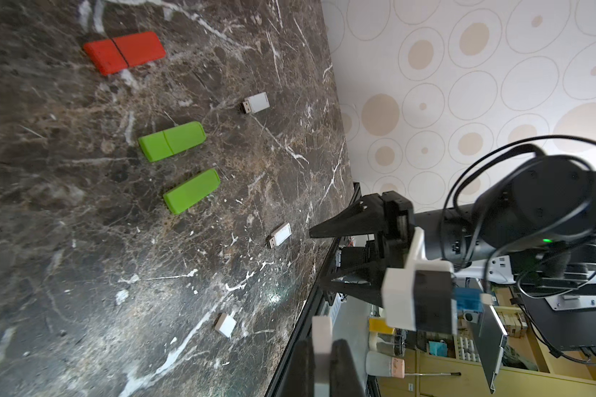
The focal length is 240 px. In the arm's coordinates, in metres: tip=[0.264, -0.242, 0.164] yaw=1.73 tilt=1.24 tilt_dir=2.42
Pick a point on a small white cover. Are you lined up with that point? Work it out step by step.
Small white cover: pixel (321, 331)
Spot straight below the gripper: (103, 317)
Gap right in the image ≈ -0.004 m
Gap up in the image ≈ 0.009 m, after correcting for the viewing angle (in raw pixels, the point is below the landing spot)
Image right, in the arm's axes = (cos(yaw), sin(yaw)) = (cos(1.73), sin(1.73)) = (-0.159, 0.987)
Image up, in the arm's axes = (-sin(yaw), cos(yaw)) = (-0.987, -0.159)
Move = gap right × image right + gap up × image up = -0.004 × (-0.159, 0.987) + 0.009 × (-0.987, -0.159) = (-0.008, -0.005) m
Target = tip + move = (0.264, -0.242) + (-0.008, -0.005) = (0.256, -0.247) m
Distance to move = √((-0.008)² + (-0.005)²) = 0.009 m
Lined up (within 0.02 m)? 0.009 < 0.02, so yes
